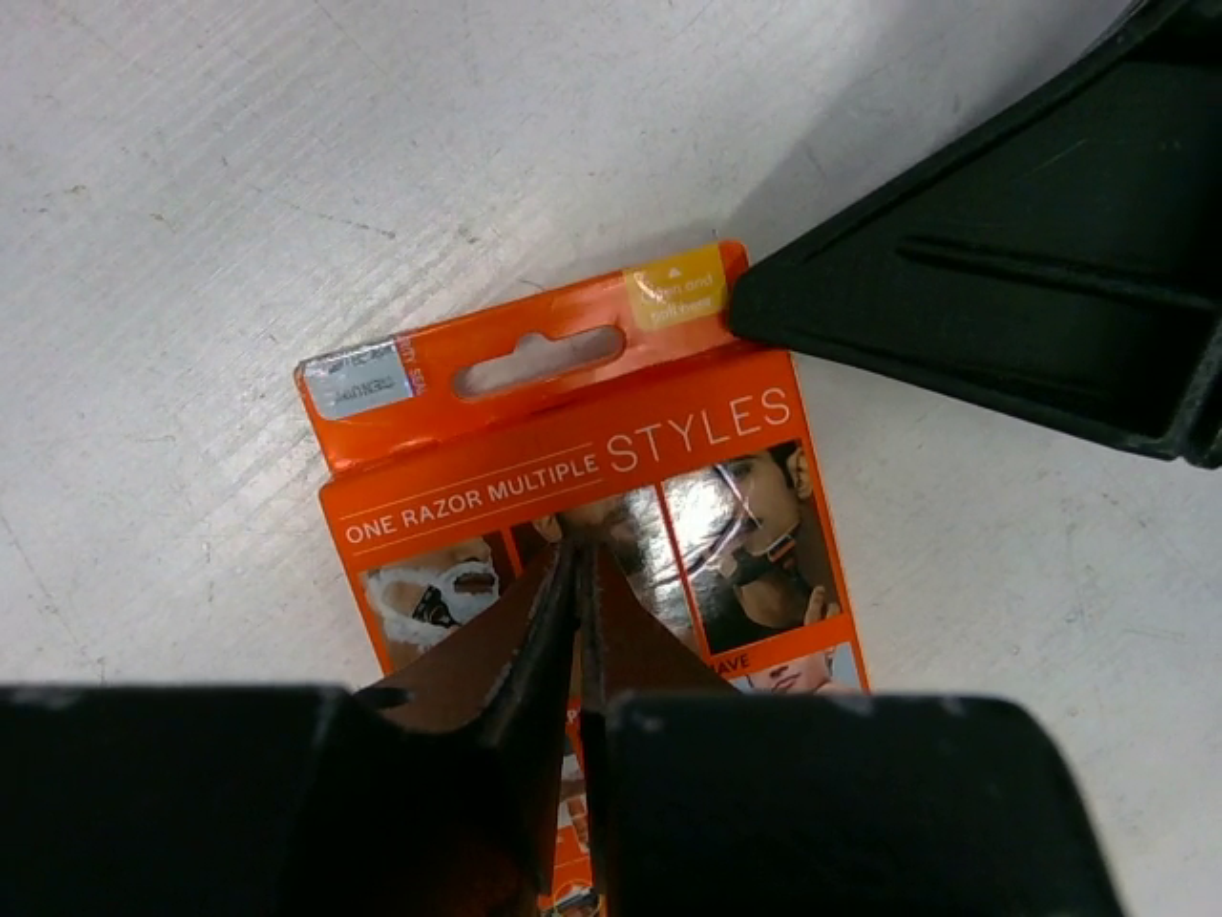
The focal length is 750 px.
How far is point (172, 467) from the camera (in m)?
0.165
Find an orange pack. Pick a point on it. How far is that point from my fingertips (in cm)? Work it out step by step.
Where the fingertips would meet: at (581, 553), depth ≈ 14.9 cm
Orange pack: at (663, 449), depth ≈ 15.1 cm
Ahead = object depth - fingertip depth = 15.1 - 14.9 = 0.2 cm
Right of the fingertips ≈ 1.6 cm
Down from the fingertips ≈ -2.1 cm
Straight-line distance = √(ahead² + right² + down²) = √(0.2² + 1.6² + (-2.1)²) = 2.6 cm
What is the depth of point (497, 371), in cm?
16.7
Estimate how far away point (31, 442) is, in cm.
16.1
